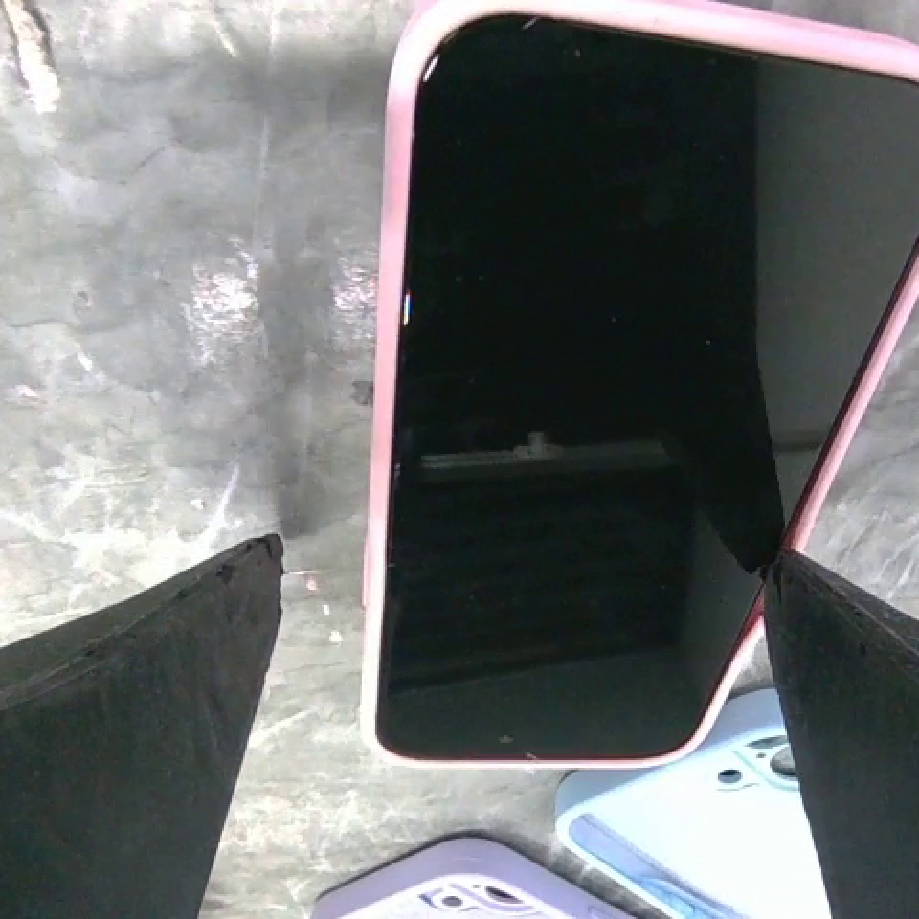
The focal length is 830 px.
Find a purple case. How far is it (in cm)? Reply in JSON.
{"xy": [460, 879], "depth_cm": 22.8}
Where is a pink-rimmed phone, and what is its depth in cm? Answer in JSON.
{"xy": [680, 167], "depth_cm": 10.7}
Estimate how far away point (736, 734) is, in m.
0.19
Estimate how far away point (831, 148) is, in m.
0.11
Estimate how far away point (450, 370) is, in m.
0.12
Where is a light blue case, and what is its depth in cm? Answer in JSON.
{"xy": [686, 828], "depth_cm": 22.7}
